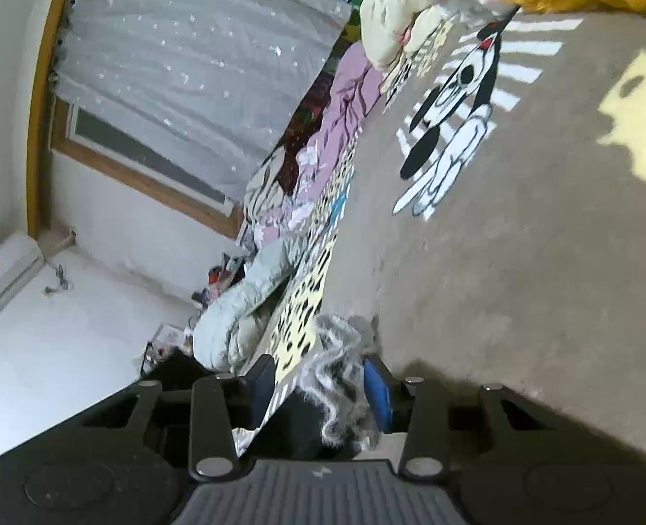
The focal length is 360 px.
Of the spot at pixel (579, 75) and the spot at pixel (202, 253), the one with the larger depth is the spot at pixel (202, 253).
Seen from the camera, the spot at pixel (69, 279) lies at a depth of 2.07 metres.
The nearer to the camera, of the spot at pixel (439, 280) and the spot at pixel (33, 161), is the spot at pixel (439, 280).
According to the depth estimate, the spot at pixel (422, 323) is 0.17 metres from the camera.
